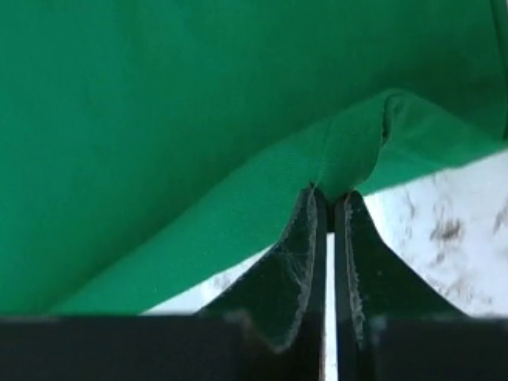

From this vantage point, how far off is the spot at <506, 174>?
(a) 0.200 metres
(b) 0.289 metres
a

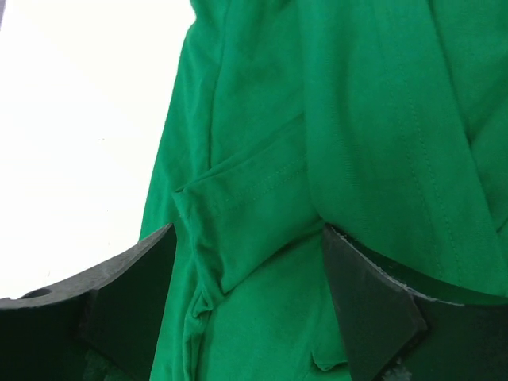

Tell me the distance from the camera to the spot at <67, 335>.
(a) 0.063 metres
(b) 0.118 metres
a

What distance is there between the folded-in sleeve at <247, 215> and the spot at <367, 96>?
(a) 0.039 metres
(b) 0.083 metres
b

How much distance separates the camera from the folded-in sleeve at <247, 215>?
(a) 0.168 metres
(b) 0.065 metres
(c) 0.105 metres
a

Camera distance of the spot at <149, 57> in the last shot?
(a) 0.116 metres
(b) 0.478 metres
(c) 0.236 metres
c

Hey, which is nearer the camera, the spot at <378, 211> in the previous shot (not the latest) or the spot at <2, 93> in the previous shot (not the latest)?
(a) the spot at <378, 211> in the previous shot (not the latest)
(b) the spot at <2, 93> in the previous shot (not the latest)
a

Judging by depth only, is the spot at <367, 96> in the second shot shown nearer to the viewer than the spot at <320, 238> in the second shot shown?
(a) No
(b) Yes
b

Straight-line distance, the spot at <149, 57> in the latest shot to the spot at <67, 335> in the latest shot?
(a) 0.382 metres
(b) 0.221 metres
b

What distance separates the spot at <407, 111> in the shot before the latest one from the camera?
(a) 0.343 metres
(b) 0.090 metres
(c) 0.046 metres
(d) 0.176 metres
d

